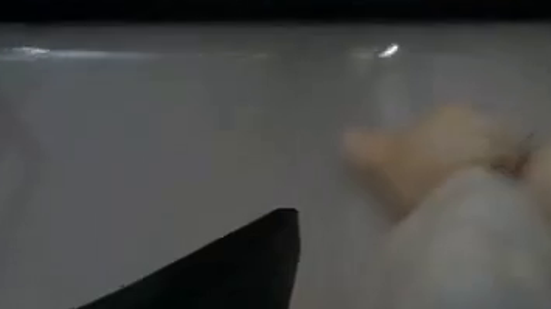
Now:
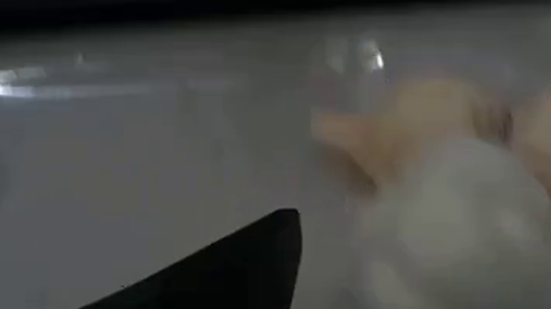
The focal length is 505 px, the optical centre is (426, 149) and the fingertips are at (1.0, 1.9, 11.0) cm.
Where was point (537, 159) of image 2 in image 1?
[549, 194]
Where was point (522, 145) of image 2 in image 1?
[535, 182]
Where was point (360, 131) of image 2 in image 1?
[383, 149]
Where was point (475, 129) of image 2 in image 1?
[492, 162]
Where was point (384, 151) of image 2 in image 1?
[405, 174]
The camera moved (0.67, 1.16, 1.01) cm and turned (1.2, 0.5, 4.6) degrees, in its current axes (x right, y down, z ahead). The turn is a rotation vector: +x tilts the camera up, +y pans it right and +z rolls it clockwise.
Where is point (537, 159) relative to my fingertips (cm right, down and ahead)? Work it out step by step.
Match in image 1: (549, 194)
Lens distortion: small
With the camera's turn undone = (549, 194) rotated by (-1.2, -0.5, -4.6) degrees = (548, 195)
Disparity in y = 195 − 159 = 36 px
Pixels from centre = 195 − 149 = 46 px
Depth = (focal length × move down − pixels from centre × move ahead) ÷ disparity = (505 × 1.16 − 46 × 1.01) ÷ 36 = (585.8 − 46.46) ÷ 36 = 539.34 ÷ 36 = 15.0 cm
Right of the camera = (x − centre x) × depth ÷ focal length = (537 − 426) × 15.0 ÷ 505 = 3.3 cm
Down from the camera = (y − centre y) × depth ÷ focal length = (159 − 149) × 15.0 ÷ 505 = 0.3 cm
Offset = (right, down, depth) − fingertips = (3.3, 0.3, 15.0) − (1.0, 1.9, 11.0) = (2.3, -1.6, 4.0) cm
If I closed now, would that point be between the fingertips? no
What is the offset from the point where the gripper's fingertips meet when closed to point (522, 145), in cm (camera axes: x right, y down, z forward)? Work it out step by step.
Match in image 1: (535, 182)
Lens distortion: small
With the camera's turn undone = (535, 182) rotated by (-1.2, -0.5, -4.6) degrees = (533, 184)
Disparity in y = 184 − 145 = 39 px
Pixels from centre = 184 − 149 = 35 px
Depth = (focal length × move down − pixels from centre × move ahead) ÷ disparity = (505 × 1.16 − 35 × 1.01) ÷ 39 = (585.8 − 35.35) ÷ 39 = 550.45 ÷ 39 = 14.1 cm
Right of the camera = (x − centre x) × depth ÷ focal length = (522 − 426) × 14.1 ÷ 505 = 2.7 cm
Down from the camera = (y − centre y) × depth ÷ focal length = (145 − 149) × 14.1 ÷ 505 = -0.1 cm
Offset = (right, down, depth) − fingertips = (2.7, -0.1, 14.1) − (1.0, 1.9, 11.0) = (1.7, -2.0, 3.1) cm
If I closed now, would that point be between the fingertips? no
